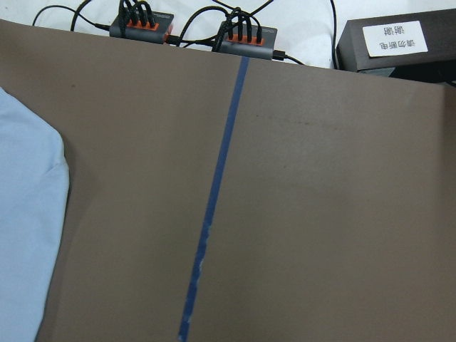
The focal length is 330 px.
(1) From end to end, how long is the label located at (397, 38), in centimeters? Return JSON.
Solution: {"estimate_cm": 7.9}
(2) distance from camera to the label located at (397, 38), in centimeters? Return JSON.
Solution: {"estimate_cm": 45.9}
